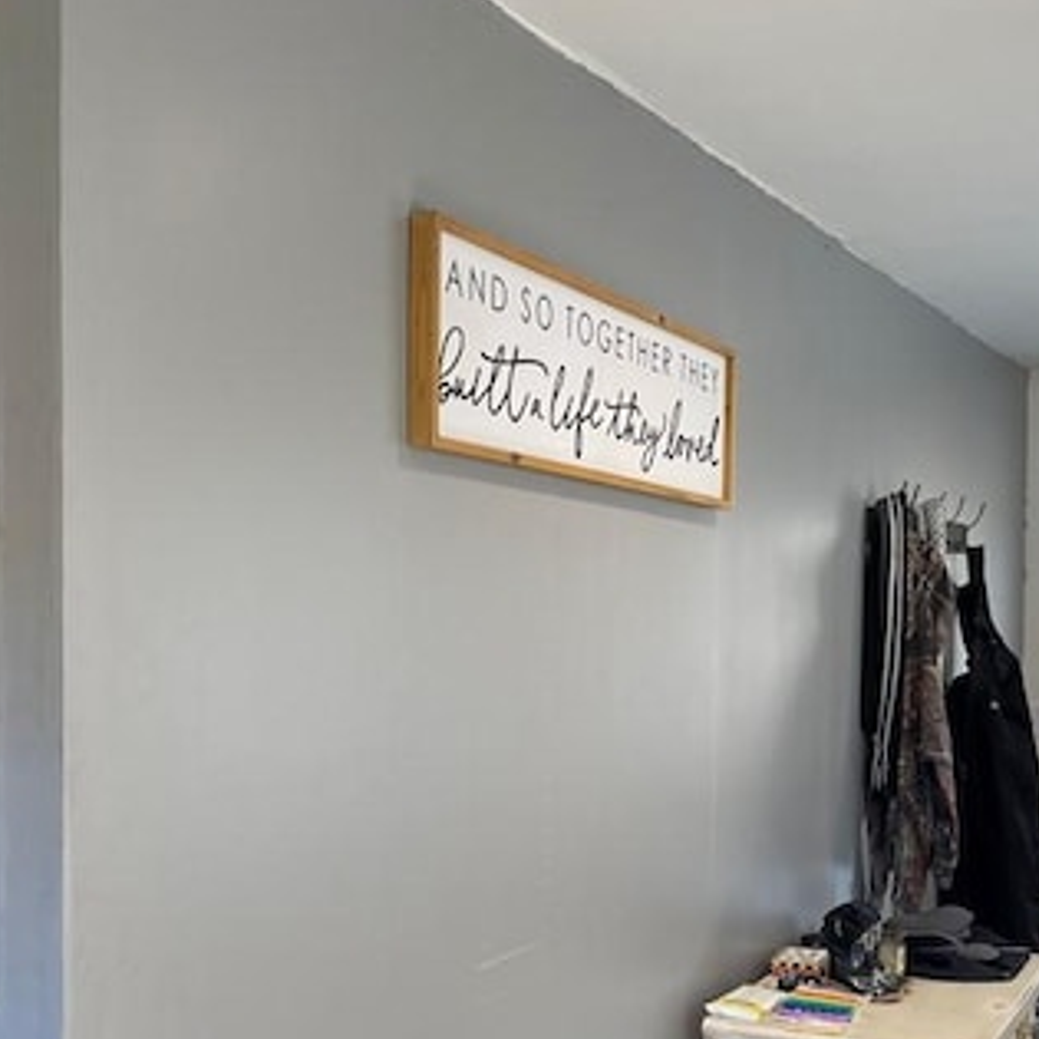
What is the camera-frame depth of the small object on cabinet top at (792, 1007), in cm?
267.2
